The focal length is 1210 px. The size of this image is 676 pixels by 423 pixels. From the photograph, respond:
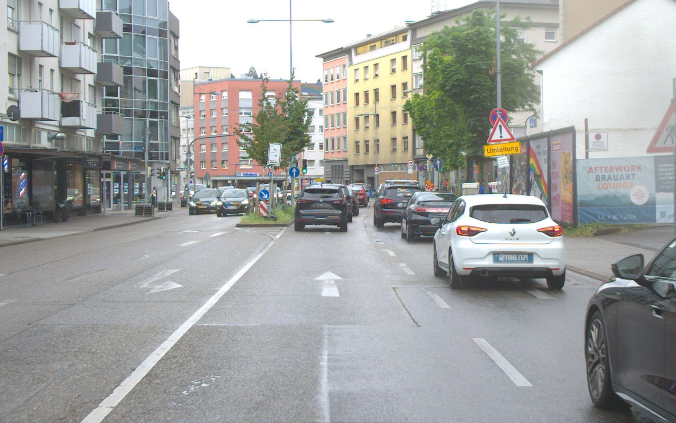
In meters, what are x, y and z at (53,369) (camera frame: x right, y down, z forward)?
(-2.36, 1.34, 10.07)

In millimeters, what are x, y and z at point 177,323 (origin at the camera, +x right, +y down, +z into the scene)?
(-1756, 1278, 13386)

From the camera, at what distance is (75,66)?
5799cm

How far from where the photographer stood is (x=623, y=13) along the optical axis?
63.3 meters

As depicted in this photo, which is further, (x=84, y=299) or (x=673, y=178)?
(x=673, y=178)

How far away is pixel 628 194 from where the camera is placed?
1282 inches

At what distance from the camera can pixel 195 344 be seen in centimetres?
1168

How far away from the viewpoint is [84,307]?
15309 millimetres

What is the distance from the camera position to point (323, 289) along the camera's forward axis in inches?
717

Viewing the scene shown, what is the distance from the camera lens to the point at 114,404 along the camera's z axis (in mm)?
8382

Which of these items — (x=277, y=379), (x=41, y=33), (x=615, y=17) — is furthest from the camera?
(x=615, y=17)

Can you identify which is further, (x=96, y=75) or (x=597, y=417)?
(x=96, y=75)

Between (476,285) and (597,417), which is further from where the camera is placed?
(476,285)

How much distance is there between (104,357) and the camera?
10.7 m

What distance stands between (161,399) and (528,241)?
32.0ft

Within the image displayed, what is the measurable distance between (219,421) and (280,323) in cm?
577

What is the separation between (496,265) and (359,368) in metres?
7.69

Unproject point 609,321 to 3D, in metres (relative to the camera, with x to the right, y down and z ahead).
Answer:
(1.90, 0.79, 8.37)

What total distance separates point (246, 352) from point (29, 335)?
2603 mm

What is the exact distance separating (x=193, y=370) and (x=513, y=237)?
838cm

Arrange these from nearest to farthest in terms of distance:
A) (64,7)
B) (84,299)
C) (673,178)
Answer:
(84,299) < (673,178) < (64,7)

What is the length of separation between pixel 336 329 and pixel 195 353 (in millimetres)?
2419

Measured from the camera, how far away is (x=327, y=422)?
8.06 meters
